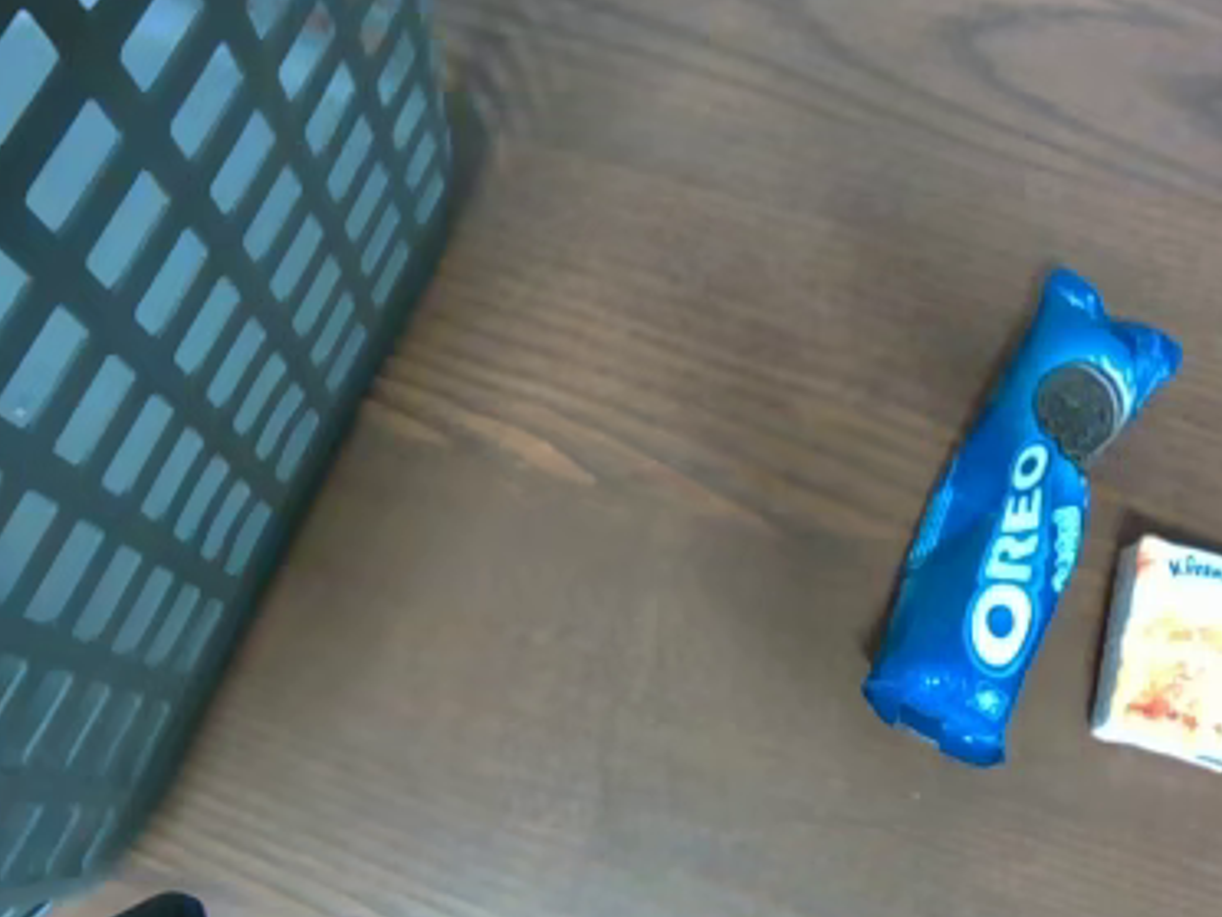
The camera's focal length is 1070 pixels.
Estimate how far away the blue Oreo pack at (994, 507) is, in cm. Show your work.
Actual span ~ 5.7 cm
Edge pixels: (941, 483), (1079, 545)
Span in pixels = sqrt((1079 - 941)**2 + (545 - 483)**2) = 151 px
Depth = focal length * actual span / span in pixels = 1070 * 5.7 / 151 = 40.4 cm
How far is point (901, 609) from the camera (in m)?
0.393
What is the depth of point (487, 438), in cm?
43.0
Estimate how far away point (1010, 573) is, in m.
0.381
